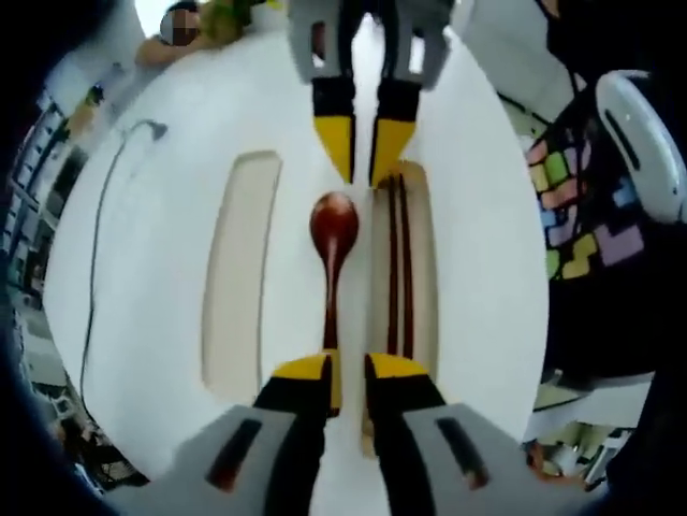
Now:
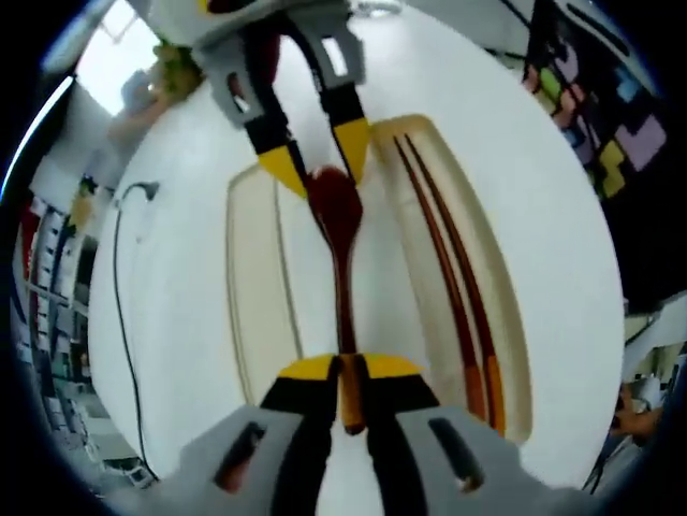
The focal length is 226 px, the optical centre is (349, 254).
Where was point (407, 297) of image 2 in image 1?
[355, 315]
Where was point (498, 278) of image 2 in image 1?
[431, 325]
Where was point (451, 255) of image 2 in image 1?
[400, 294]
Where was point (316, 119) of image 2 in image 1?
hidden
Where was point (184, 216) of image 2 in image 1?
[184, 172]
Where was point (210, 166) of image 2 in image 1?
[224, 132]
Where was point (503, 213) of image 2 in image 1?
[456, 275]
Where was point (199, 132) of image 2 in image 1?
[223, 91]
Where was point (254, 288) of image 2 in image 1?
[233, 266]
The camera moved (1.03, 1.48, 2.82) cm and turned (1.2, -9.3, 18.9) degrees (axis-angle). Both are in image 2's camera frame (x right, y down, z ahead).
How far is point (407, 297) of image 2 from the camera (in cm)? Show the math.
Match in image 1: (355, 315)
Lens distortion: small
Corrected for the turn = (355, 315) rotated by (-1.2, 9.3, -18.9) degrees = (413, 310)
Parallax in y = 310 - 297 = 13 px
Pixels from centre = 310 - 254 = 56 px
Depth = (focal length * move down - pixels from centre * move ahead) / parallax = (226 * 1.48 - 56 * 2.82) / 13 = (334.48 - 157.92) / 13 = 176.56 / 13 = 13.6 cm
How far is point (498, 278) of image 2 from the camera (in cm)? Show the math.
Match in image 1: (431, 325)
Lens distortion: too large to triangulate
Depth ~ 11.2 cm
